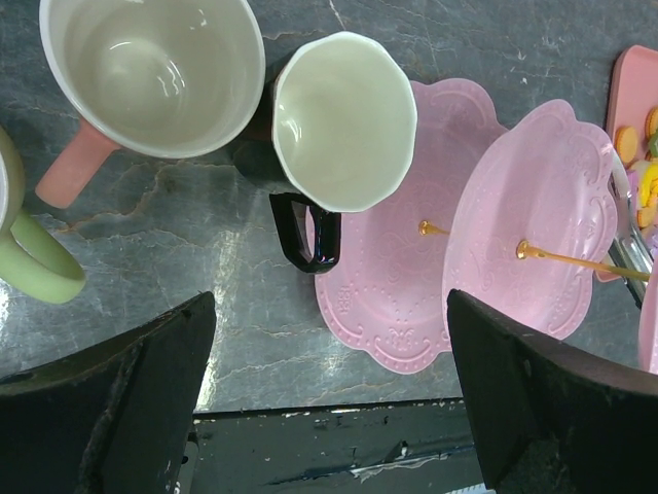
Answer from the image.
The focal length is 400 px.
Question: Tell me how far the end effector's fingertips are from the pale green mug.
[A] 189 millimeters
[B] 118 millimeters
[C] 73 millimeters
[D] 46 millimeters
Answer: [B] 118 millimeters

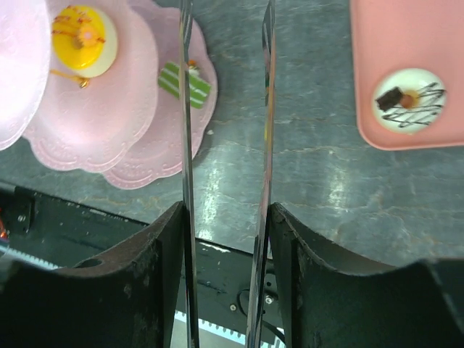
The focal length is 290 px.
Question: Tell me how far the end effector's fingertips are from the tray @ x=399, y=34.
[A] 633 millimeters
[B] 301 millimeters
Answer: [B] 301 millimeters

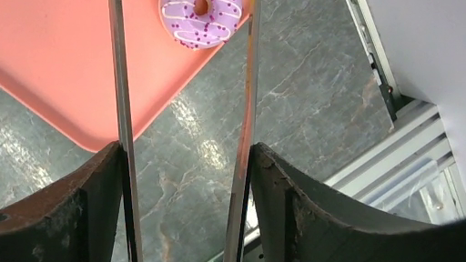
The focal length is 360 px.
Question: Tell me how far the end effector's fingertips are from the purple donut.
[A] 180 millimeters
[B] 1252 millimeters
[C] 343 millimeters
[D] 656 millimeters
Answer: [A] 180 millimeters

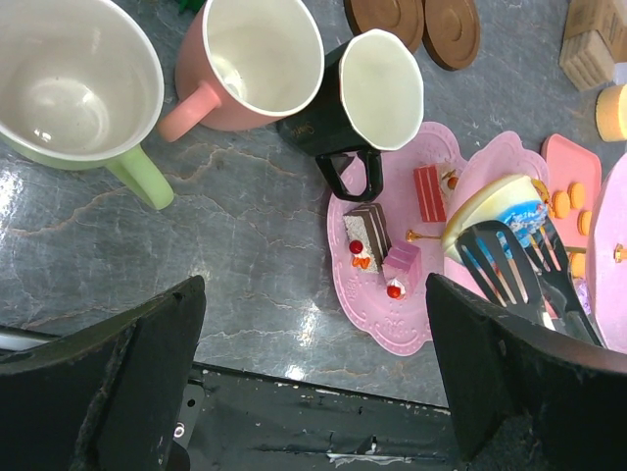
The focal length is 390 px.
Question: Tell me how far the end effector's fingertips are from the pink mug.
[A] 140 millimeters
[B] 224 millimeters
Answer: [B] 224 millimeters

